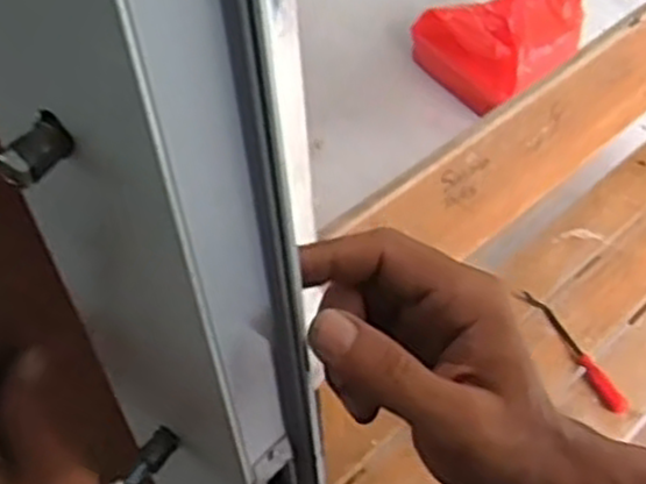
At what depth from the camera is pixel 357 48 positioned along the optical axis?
2.189 meters

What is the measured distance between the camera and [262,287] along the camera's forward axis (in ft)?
1.128

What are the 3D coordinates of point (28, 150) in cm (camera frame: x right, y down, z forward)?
(-8.8, -2.7, 27.0)

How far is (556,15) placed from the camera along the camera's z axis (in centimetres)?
205.9

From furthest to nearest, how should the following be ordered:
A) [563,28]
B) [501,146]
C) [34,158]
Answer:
[563,28], [501,146], [34,158]

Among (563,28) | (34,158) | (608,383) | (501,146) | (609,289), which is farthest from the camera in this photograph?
(563,28)

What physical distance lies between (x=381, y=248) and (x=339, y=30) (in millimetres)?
1913

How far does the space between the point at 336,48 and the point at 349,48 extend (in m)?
0.040

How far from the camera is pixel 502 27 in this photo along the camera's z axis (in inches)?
80.81

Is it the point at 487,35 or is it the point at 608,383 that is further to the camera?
the point at 487,35

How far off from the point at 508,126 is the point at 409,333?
657 mm

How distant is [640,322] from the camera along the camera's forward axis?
1.258 metres

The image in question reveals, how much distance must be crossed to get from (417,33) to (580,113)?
120.4 centimetres

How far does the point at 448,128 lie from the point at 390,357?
1928mm

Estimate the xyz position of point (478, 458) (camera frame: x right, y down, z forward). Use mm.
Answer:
(57, 79, 322)

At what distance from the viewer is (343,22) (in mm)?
2224

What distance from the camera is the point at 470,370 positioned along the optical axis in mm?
333

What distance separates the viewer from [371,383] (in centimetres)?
32.0

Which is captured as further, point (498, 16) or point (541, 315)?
point (498, 16)

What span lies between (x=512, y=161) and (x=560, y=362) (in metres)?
0.332

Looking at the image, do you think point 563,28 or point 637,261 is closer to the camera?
point 637,261

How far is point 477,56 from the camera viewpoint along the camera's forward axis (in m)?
2.101

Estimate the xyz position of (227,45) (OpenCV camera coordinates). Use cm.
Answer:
(-2.7, -5.6, 25.5)
